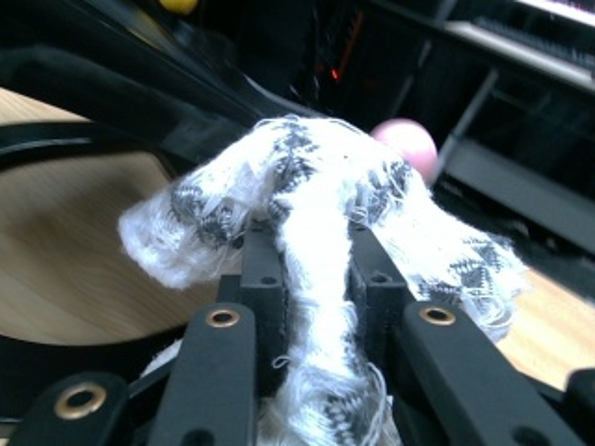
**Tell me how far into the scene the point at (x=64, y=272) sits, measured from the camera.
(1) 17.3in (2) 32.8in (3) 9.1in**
3

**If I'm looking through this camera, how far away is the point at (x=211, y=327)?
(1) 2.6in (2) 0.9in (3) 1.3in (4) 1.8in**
1

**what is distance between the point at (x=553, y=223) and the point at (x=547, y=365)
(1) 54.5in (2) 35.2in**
1

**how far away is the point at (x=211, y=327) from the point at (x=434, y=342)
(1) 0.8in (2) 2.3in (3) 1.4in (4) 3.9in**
3

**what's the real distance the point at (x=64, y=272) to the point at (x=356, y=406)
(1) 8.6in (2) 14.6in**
1

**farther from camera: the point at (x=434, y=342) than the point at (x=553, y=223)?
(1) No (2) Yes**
1

